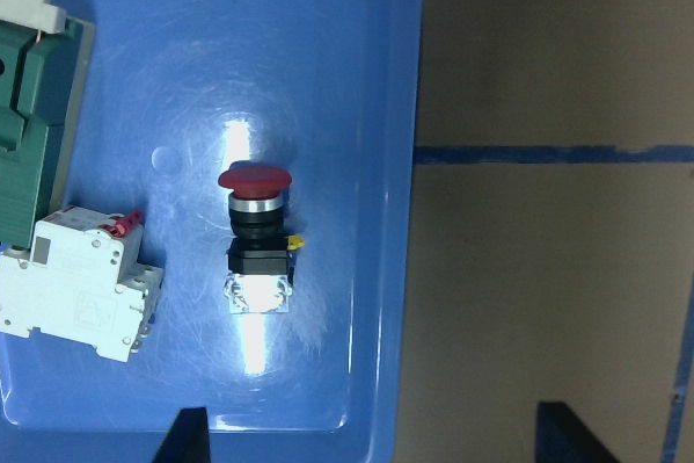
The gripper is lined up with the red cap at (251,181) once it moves 51 mm left and 66 mm up.
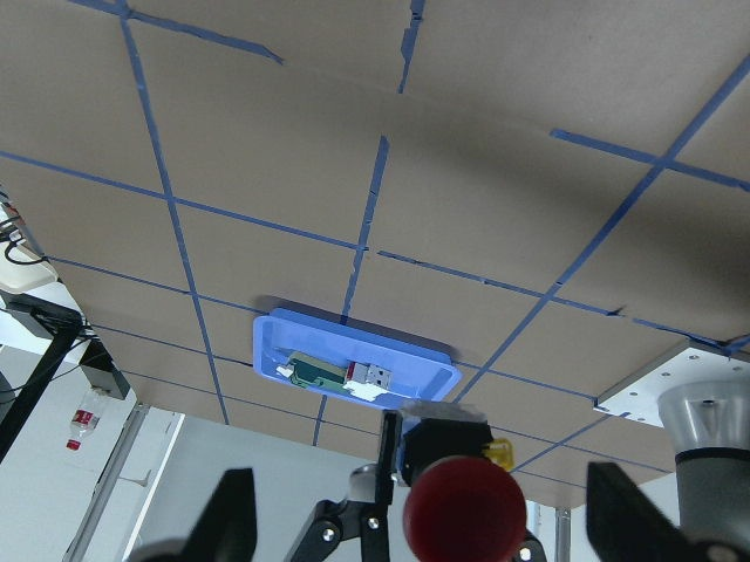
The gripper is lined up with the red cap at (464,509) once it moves 18 mm right and 23 mm down.
